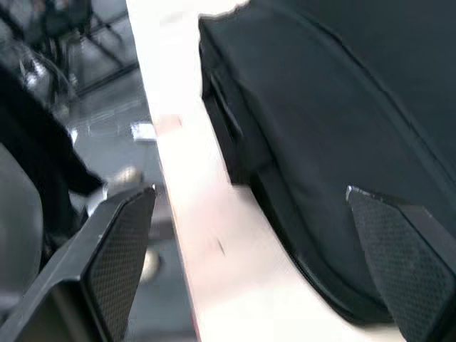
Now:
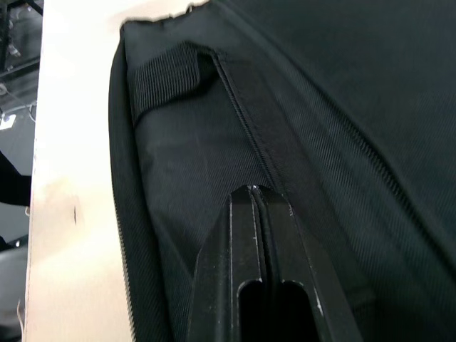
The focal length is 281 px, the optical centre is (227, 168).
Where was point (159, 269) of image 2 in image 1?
[243, 97]
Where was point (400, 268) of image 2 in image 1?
[346, 69]
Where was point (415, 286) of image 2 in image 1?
[351, 73]
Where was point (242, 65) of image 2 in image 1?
[274, 16]
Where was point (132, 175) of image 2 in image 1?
[223, 72]
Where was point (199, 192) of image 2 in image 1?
[258, 67]
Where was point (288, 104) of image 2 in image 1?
[298, 27]
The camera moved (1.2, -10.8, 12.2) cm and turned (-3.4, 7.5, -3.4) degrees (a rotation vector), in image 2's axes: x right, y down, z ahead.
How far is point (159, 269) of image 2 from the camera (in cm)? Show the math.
Same point in image 1: (243, 97)
Lens distortion: small
Without the rotation = (243, 97) rotated by (3.4, -7.5, 3.4) degrees = (211, 79)
Shift in y = 79 − 269 = -190 px
Pixels from centre = 79 − 168 = -89 px
Depth = (focal length × move down − pixels from centre × move ahead) ÷ shift = (281 × (-10.8) − (-89) × 12.2) ÷ (-190) = (-3034.8 − (-1085.8)) ÷ (-190) = -1949 ÷ (-190) = 10.3 cm
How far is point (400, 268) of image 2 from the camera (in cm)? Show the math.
Same point in image 1: (346, 69)
Lens distortion: small
Without the rotation = (346, 69) rotated by (3.4, -7.5, 3.4) degrees = (313, 61)
Shift in y = 61 − 268 = -207 px
Pixels from centre = 61 − 168 = -107 px
Depth = (focal length × move down − pixels from centre × move ahead) ÷ shift = (281 × (-10.8) − (-107) × 12.2) ÷ (-207) = (-3034.8 − (-1305.4)) ÷ (-207) = -1729.4 ÷ (-207) = 8.4 cm
